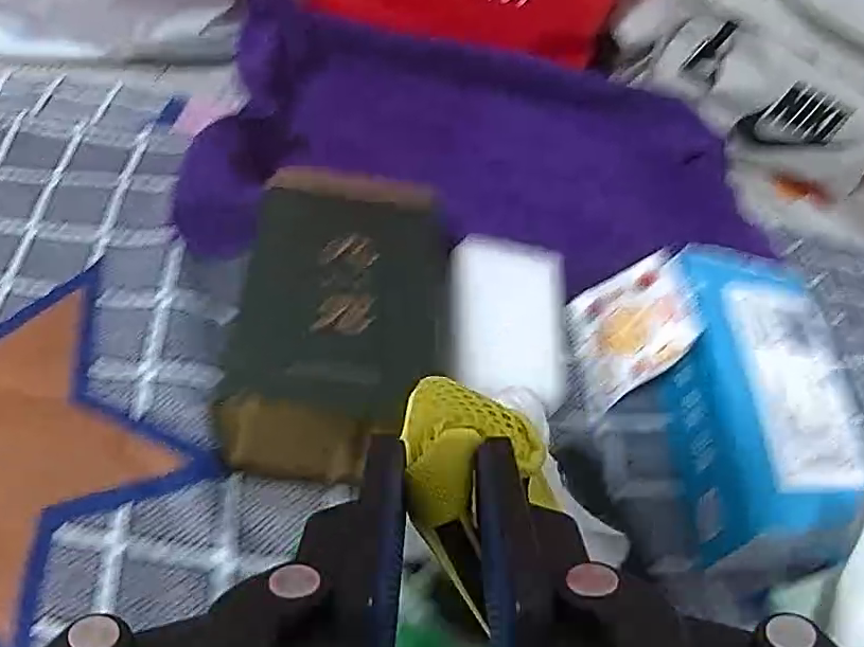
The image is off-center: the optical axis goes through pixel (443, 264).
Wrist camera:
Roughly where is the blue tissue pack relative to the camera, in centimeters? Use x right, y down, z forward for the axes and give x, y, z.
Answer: (14.0, 5.1, 27.0)
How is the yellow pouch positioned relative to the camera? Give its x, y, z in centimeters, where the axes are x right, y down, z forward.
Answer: (0.2, 2.7, 12.1)
